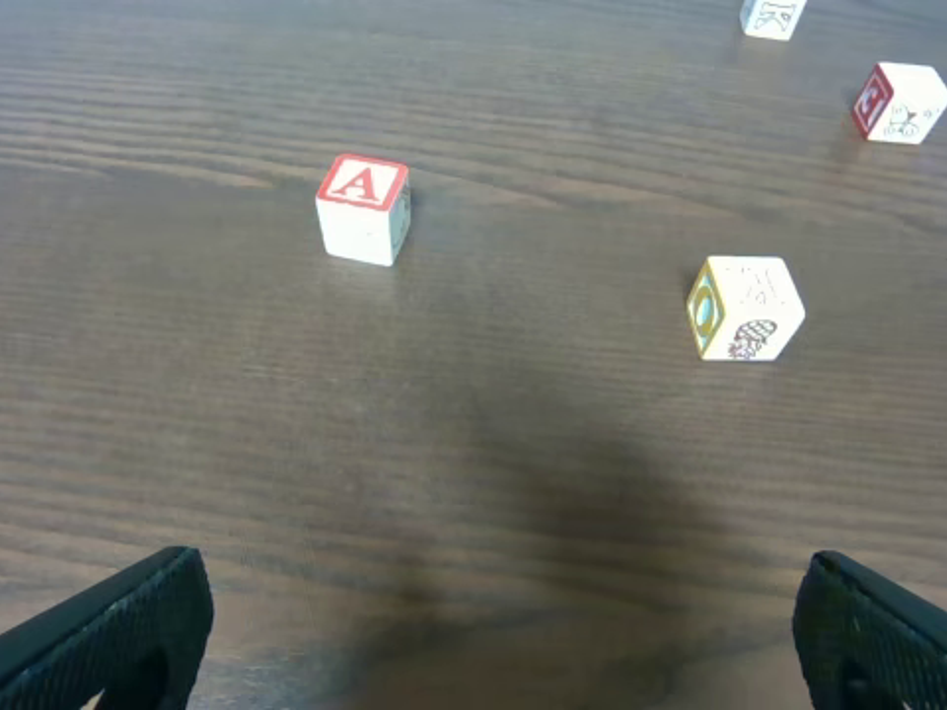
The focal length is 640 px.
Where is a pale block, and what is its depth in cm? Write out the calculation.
Location: (744, 308)
Edge pixels: (687, 308), (801, 308)
Size in pixels = 801 - 687 = 114 px
Actual size ~ 4.3 cm
Depth = focal length * actual size / size in pixels = 640 * 4.3 / 114 = 24.1 cm
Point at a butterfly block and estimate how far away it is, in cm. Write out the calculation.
Location: (902, 101)
Edge pixels: (898, 142), (904, 66)
Size in pixels = sqrt((904 - 898)**2 + (142 - 66)**2) = 76 px
Actual size ~ 3.9 cm
Depth = focal length * actual size / size in pixels = 640 * 3.9 / 76 = 32.8 cm
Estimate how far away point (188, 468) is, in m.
0.213
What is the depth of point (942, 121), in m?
0.365
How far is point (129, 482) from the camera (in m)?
0.209
